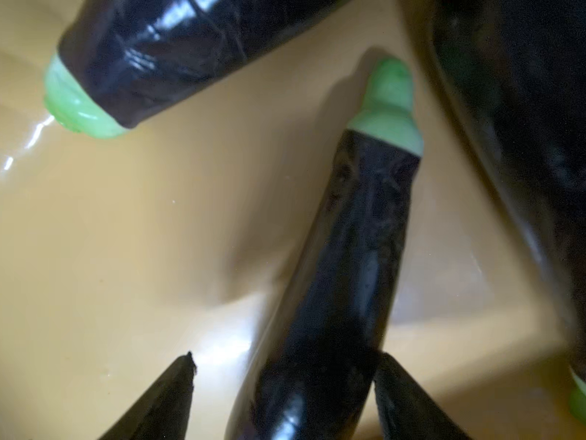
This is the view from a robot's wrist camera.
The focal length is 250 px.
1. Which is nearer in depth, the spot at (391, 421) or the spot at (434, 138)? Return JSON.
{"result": "spot at (391, 421)"}
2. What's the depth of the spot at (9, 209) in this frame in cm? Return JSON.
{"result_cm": 11.1}
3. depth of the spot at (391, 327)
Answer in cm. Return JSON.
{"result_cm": 11.0}
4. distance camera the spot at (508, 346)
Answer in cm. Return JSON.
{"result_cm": 10.8}
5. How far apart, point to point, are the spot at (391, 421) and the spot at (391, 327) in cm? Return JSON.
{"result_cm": 4.5}
